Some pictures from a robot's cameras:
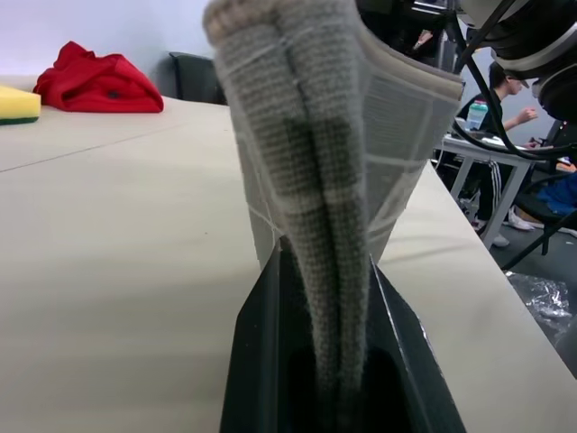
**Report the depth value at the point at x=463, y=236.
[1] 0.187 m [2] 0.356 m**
2

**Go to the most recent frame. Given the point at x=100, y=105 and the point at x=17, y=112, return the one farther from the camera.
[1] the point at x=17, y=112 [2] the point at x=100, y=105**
2

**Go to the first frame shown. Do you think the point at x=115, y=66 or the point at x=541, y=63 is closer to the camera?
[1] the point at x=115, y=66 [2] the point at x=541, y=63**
2

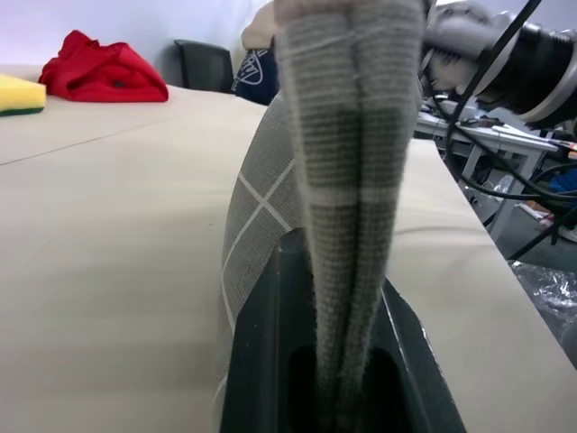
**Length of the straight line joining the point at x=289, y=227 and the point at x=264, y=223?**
0.013 m

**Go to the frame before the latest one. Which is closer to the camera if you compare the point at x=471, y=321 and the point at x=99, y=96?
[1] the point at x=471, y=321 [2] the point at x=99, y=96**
1

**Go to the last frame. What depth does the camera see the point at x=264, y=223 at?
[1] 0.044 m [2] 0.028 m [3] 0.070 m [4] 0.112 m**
4

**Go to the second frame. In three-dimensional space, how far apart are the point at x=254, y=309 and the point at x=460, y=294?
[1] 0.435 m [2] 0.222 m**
2

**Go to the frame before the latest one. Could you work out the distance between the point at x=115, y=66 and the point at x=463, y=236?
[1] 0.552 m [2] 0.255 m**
1

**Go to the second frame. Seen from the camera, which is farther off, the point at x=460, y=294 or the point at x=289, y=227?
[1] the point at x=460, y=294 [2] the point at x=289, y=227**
1

